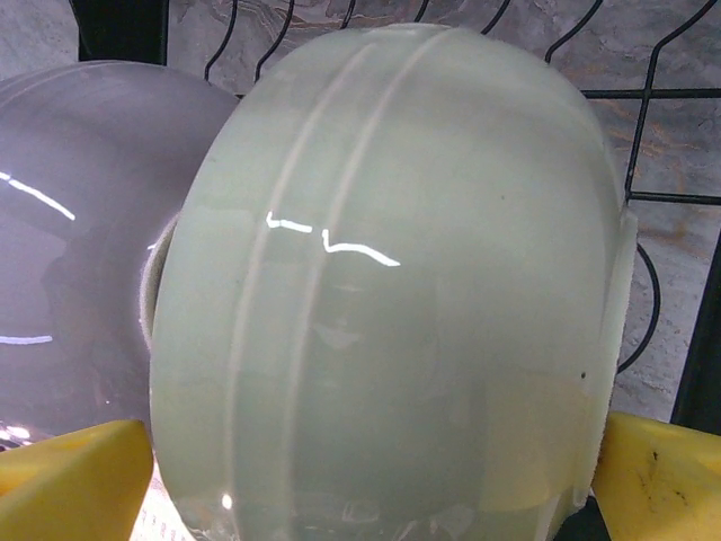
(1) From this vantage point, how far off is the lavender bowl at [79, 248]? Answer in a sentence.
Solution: Looking through the camera, the lavender bowl at [79, 248] is about 4.5 inches away.
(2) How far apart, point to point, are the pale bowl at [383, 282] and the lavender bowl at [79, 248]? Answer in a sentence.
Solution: The pale bowl at [383, 282] and the lavender bowl at [79, 248] are 3.8 inches apart.
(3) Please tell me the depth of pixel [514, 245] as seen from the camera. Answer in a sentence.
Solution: From where the picture was taken, pixel [514, 245] is about 2.5 inches away.
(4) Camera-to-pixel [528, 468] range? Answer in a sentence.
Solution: The camera is separated from pixel [528, 468] by 2.6 inches.
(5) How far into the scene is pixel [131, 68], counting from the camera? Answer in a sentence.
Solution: Looking through the camera, pixel [131, 68] is about 5.6 inches away.
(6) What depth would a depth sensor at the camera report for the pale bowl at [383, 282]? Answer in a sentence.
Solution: The pale bowl at [383, 282] has a depth from the camera of 2.4 inches.
